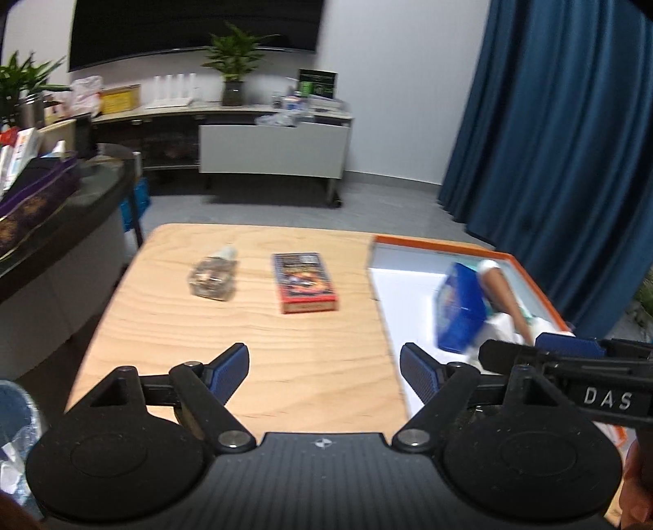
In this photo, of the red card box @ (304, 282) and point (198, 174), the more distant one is point (198, 174).
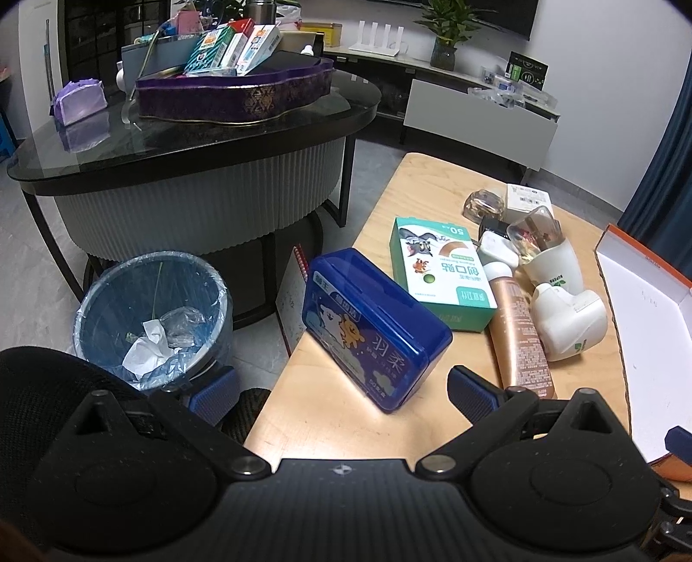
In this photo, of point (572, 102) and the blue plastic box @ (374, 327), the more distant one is point (572, 102).
